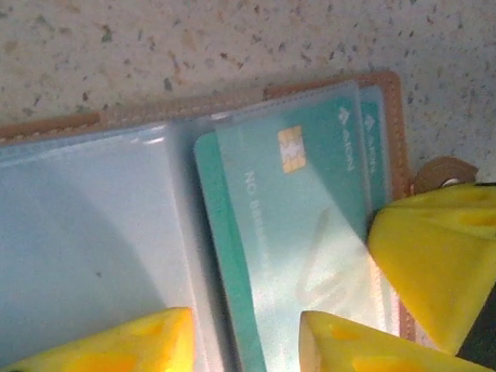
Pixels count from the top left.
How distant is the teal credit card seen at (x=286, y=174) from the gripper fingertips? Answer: 0.039 m.
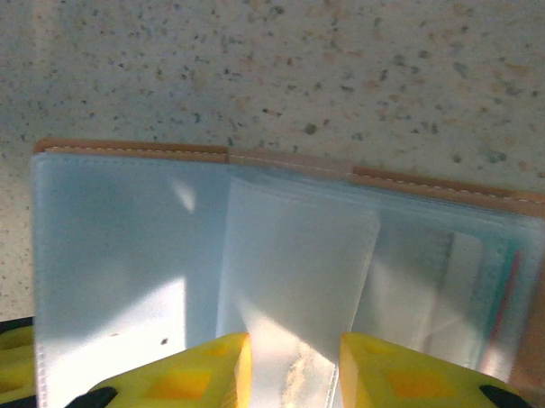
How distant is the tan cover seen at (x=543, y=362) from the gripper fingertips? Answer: 0.059 m.
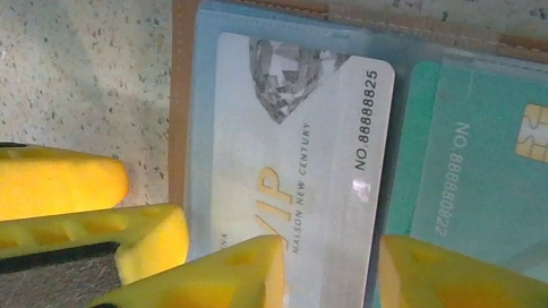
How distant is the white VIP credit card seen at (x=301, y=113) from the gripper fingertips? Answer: 0.040 m.
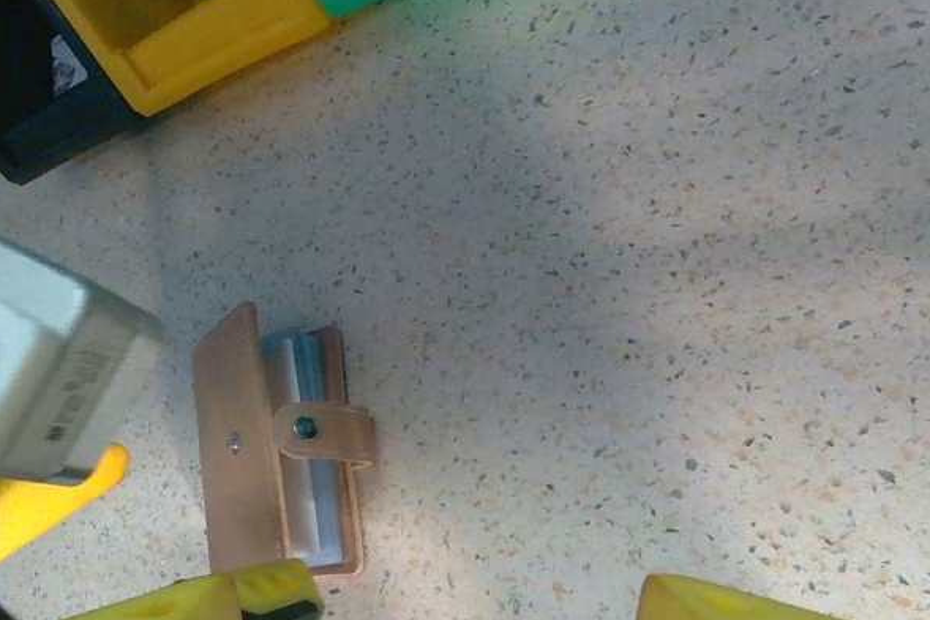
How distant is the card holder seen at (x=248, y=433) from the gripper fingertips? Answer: 0.161 m.
